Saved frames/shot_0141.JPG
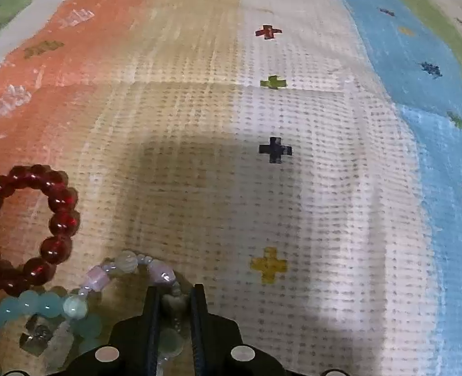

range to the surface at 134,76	185 millimetres.
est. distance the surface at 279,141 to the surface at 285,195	32 millimetres.
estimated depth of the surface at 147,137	156 millimetres.
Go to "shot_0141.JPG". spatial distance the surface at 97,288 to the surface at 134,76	139 millimetres.
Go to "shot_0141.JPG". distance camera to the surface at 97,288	110 millimetres.
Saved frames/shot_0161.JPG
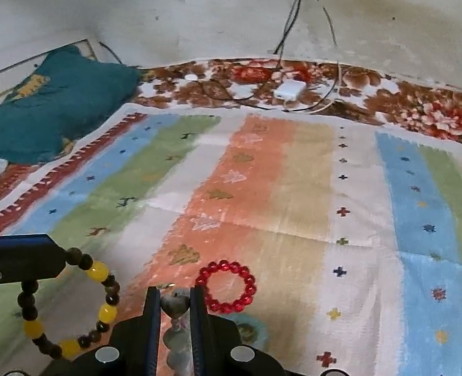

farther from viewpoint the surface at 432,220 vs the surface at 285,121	The surface at 285,121.
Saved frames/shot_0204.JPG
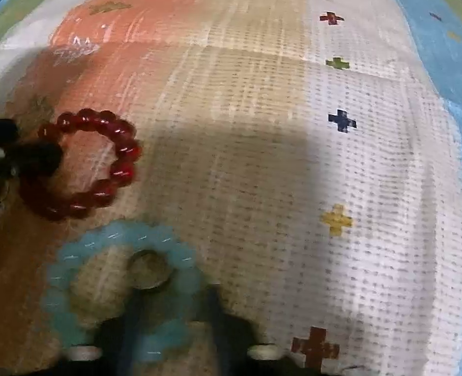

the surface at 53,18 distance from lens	230 millimetres.
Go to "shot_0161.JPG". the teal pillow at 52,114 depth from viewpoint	696 millimetres.
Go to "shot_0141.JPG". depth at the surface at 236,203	137 millimetres.
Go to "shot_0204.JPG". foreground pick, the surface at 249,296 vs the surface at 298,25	The surface at 249,296.
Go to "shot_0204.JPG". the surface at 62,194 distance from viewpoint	135 millimetres.
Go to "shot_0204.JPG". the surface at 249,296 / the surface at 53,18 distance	304 millimetres.
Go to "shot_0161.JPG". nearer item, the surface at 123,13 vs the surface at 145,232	The surface at 145,232.
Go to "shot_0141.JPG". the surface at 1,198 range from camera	133 millimetres.
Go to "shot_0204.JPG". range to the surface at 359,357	100 millimetres.
